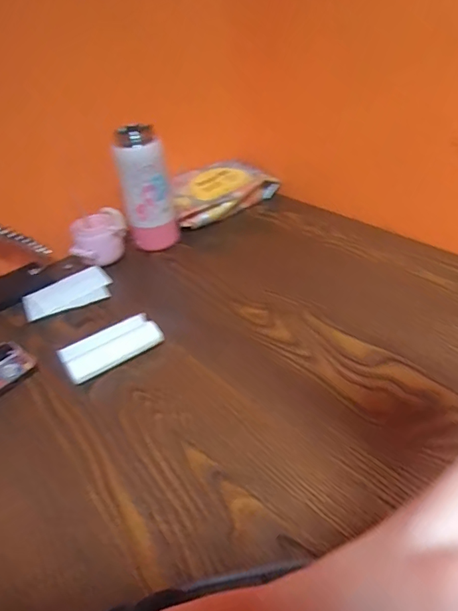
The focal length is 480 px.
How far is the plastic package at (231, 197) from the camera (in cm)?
77.5
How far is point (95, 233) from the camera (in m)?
0.66
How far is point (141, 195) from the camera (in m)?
0.63
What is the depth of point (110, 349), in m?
0.53
